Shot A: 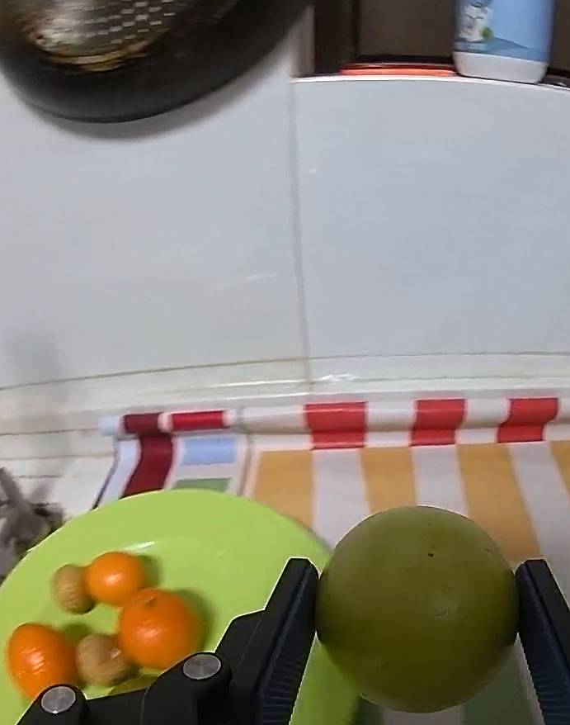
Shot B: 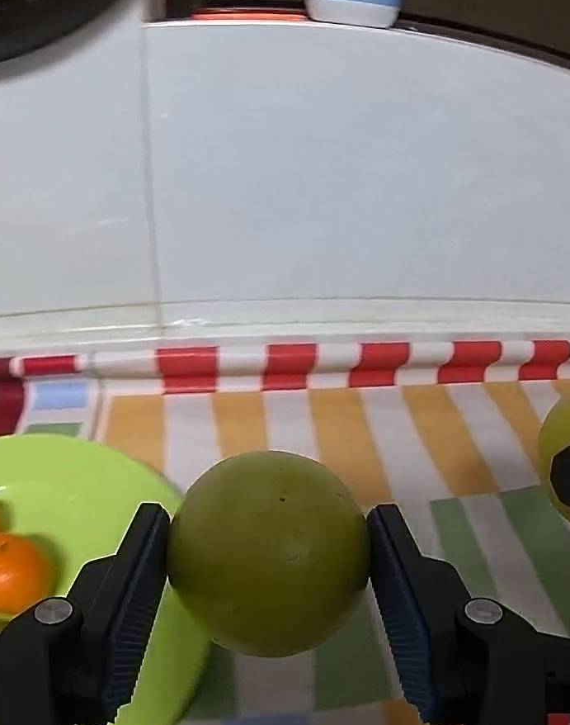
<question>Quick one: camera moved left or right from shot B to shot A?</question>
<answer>left</answer>
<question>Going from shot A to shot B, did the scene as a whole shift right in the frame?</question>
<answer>no</answer>
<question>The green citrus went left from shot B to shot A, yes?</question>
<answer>no</answer>
